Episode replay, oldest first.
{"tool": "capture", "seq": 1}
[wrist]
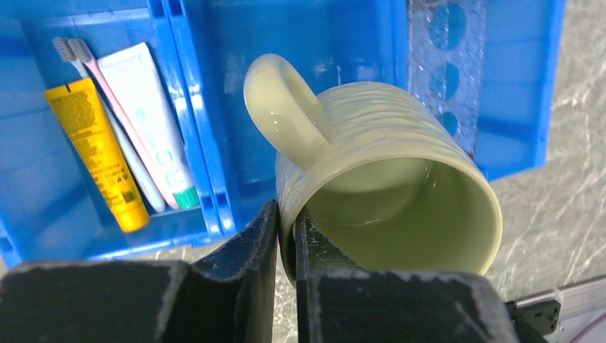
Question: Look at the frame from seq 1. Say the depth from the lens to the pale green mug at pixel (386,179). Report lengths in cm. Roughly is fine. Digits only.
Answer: 18

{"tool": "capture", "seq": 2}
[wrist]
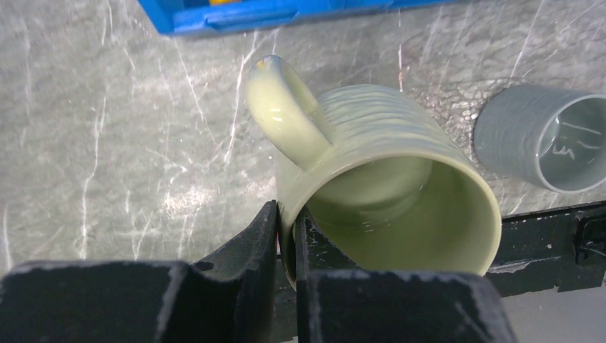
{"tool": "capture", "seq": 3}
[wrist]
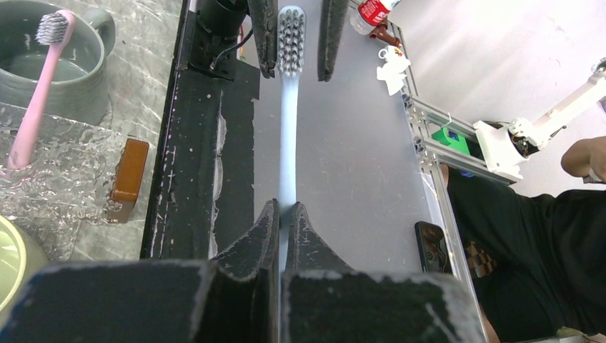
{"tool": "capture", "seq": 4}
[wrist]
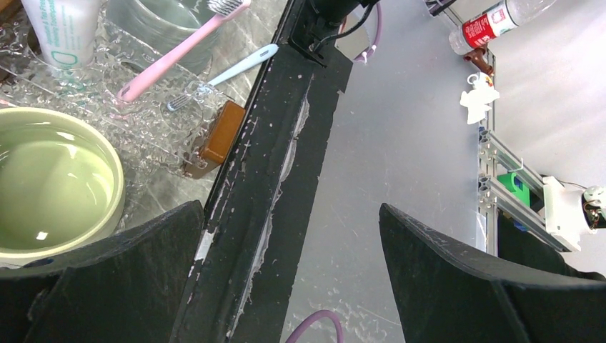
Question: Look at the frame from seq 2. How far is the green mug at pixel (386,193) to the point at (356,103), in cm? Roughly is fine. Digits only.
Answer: 6

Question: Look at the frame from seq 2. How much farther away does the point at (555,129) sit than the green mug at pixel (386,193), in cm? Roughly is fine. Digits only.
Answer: 17

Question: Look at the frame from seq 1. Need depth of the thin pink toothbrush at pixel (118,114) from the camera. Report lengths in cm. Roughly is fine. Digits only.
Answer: 29

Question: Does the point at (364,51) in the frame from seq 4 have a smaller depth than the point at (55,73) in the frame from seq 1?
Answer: no

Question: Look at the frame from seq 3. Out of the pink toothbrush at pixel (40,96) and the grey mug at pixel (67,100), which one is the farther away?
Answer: grey mug

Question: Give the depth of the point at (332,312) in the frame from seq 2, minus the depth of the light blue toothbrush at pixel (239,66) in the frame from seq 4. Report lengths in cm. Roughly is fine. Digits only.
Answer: -35

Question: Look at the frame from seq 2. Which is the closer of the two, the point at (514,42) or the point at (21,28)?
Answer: point at (21,28)

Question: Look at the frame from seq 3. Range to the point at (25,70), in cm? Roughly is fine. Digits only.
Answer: 32

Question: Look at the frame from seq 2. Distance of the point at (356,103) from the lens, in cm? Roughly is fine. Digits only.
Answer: 14

